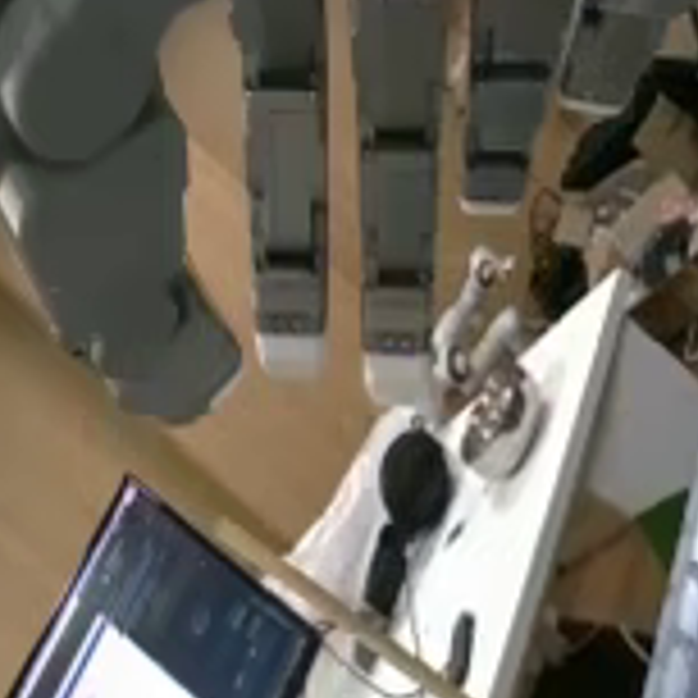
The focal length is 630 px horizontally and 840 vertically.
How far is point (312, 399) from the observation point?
255.3 centimetres

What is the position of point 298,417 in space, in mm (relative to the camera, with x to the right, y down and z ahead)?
(-202, 207, 2523)

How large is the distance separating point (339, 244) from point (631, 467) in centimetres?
246.1

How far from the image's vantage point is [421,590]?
82.6cm

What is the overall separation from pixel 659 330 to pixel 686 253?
278mm

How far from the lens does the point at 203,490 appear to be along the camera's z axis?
8.461ft

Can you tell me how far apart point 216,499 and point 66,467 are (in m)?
0.605

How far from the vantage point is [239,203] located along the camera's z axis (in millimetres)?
2727

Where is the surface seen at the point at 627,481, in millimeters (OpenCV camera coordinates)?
(300, 107, 672)

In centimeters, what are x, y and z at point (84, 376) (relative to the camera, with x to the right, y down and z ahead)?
(-109.9, 8.6, 259.2)

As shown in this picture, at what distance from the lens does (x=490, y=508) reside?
0.732 metres

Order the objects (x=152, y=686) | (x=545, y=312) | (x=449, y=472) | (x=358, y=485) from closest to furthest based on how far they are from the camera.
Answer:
(x=152, y=686)
(x=449, y=472)
(x=358, y=485)
(x=545, y=312)

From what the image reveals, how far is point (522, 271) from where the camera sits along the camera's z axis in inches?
125.96

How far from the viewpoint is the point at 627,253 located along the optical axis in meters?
2.110

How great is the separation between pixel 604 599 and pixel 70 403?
80.97 inches

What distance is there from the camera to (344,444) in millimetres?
2530

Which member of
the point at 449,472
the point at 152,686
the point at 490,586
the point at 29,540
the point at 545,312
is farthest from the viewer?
the point at 545,312

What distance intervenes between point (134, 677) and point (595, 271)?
205.6 centimetres

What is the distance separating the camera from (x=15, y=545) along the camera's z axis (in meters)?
2.403

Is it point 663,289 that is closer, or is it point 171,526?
point 171,526

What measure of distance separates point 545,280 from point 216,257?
1.564m

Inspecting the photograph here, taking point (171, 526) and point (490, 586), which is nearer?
point (490, 586)

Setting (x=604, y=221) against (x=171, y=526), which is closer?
(x=171, y=526)
